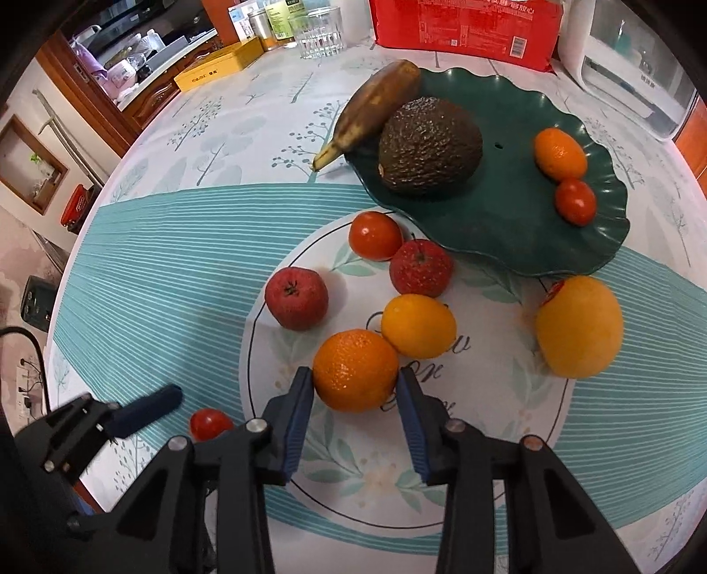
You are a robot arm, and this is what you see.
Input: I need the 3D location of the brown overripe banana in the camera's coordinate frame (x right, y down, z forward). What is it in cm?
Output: 2.6, -14.3, 13.2
